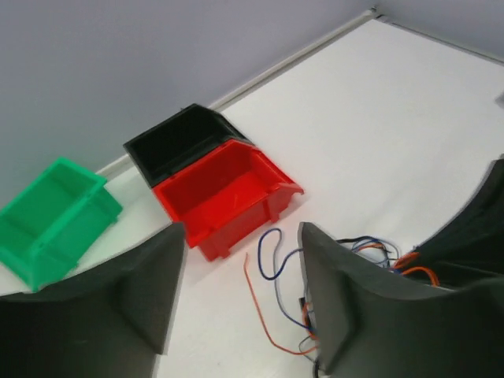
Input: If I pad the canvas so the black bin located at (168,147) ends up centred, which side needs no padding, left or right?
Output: right
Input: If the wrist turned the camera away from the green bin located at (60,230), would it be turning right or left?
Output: right
